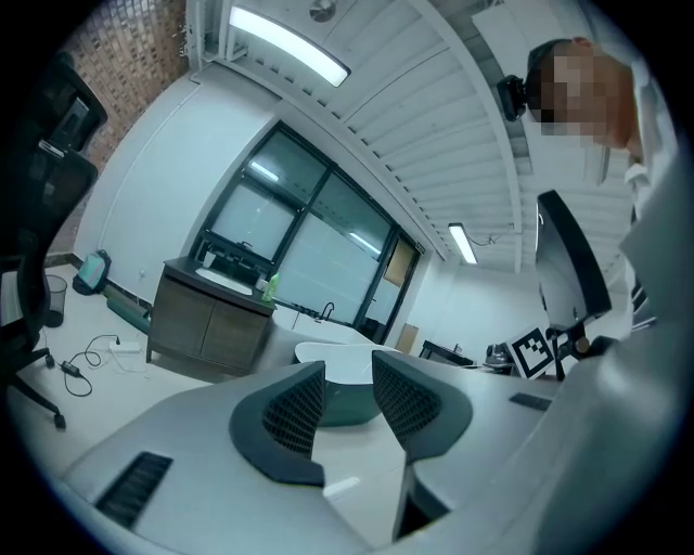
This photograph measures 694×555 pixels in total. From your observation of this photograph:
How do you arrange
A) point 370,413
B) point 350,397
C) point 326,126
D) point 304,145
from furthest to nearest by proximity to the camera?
point 304,145 → point 326,126 → point 370,413 → point 350,397

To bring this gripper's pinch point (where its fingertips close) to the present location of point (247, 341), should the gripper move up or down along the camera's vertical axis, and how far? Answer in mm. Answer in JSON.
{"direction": "down", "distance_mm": 411}

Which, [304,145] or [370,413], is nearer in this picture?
[370,413]

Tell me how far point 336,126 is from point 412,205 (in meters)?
1.660

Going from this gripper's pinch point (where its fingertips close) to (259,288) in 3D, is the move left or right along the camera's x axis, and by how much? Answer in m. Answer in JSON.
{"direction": "left", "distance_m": 0.783}

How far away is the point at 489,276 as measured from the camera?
2.803 m

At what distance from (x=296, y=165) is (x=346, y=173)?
2.397 ft

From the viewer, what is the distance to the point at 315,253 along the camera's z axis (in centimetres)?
220.6

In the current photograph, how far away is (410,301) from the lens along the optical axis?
321.7 cm

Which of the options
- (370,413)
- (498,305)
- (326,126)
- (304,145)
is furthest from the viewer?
(498,305)

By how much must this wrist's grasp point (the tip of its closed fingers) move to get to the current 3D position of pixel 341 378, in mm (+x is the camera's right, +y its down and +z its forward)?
(-93, 1034, 1445)

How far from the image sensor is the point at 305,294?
87.77 inches

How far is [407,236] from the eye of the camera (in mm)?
3131

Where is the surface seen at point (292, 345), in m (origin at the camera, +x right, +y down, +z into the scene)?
(-0.499, 0.612, 1.332)

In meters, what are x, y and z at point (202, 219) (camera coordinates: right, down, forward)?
(-1.448, -0.556, 1.249)

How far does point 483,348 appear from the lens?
2427mm

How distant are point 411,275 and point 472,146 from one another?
2600 millimetres

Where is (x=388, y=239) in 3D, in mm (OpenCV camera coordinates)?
(735, -683, 2951)

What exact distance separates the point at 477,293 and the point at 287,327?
3557 mm

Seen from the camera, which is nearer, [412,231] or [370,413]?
[370,413]

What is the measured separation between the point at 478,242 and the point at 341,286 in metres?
2.679

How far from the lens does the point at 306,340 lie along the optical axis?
4.585 ft

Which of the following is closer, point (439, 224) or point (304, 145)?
point (304, 145)

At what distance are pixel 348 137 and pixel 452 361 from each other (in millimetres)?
3857

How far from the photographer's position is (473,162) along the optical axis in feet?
4.337

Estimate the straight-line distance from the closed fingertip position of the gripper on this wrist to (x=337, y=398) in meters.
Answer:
1.137

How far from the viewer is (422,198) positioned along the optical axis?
238.0cm
